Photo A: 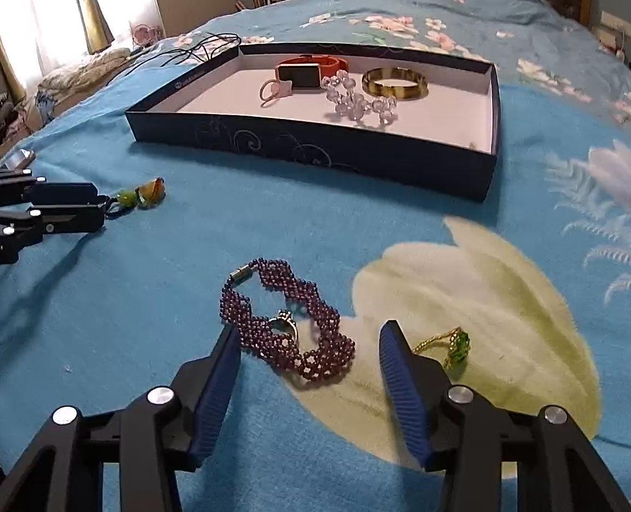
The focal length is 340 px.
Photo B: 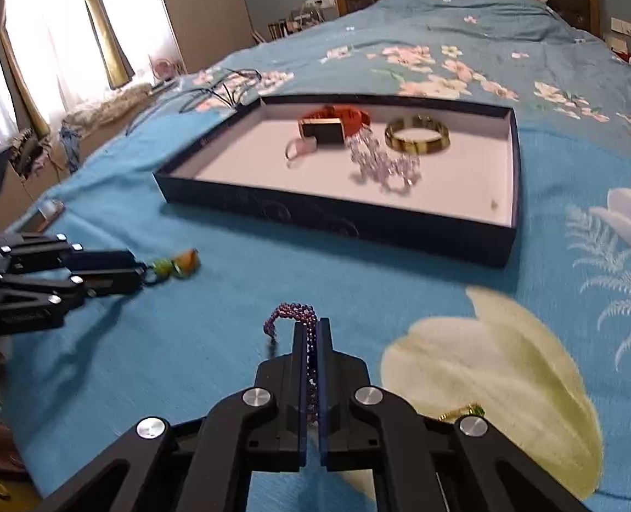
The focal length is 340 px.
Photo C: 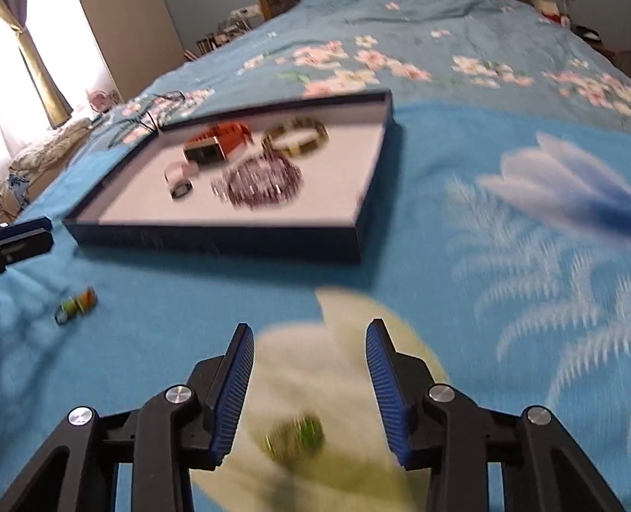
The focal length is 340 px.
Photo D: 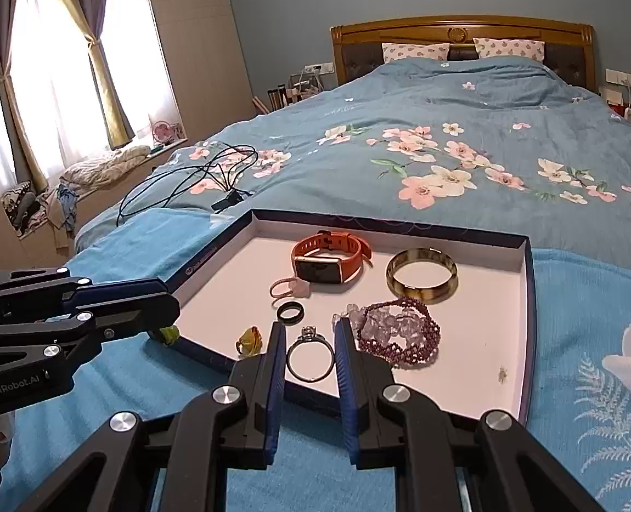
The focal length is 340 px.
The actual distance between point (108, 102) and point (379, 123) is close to 2187 millimetres.
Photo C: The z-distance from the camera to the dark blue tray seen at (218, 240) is 203 millimetres.
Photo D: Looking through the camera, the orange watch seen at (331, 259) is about 282 millimetres away.
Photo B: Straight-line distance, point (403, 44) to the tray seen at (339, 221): 795 millimetres.
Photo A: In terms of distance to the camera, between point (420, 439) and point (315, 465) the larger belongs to point (315, 465).
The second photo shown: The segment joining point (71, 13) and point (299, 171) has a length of 2668 millimetres.
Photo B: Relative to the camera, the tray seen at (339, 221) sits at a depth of 212 millimetres.
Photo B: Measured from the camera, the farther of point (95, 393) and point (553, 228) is point (553, 228).
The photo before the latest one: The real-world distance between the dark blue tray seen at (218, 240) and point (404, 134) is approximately 180 millimetres.
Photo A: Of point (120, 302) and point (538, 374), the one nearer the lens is point (538, 374).
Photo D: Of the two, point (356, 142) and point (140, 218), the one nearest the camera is point (140, 218).
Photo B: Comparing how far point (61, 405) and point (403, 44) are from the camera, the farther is point (403, 44).
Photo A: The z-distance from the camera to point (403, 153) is 173 millimetres.
